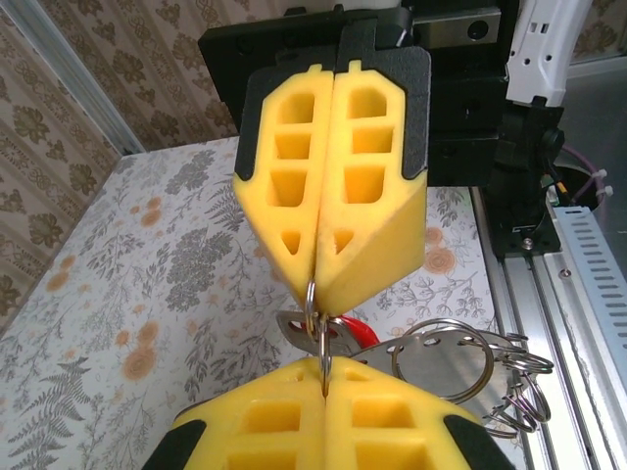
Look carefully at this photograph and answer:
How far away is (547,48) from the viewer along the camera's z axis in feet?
1.178

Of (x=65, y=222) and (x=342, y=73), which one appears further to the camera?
(x=65, y=222)

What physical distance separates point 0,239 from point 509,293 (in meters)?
0.776

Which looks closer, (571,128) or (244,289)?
(244,289)

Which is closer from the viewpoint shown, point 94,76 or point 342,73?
point 342,73

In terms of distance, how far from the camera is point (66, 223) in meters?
0.750

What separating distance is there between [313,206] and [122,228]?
68.6cm

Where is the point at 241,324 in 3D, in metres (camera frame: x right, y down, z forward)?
(-0.096, 0.113, 0.486)

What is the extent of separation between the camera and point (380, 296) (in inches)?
18.15

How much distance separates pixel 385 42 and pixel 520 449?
0.362 m

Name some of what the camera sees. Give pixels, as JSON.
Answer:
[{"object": "keys", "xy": [337, 336]}, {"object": "keyring", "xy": [314, 315]}]

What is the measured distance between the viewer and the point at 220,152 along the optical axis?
0.769m

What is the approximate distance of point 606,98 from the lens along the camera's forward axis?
584 mm

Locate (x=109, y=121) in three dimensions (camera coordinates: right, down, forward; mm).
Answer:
(-468, -257, 853)

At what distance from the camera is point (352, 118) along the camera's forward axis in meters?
0.102

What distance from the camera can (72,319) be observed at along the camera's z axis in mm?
567

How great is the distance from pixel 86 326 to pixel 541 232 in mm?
626

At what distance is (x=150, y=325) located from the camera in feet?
1.712
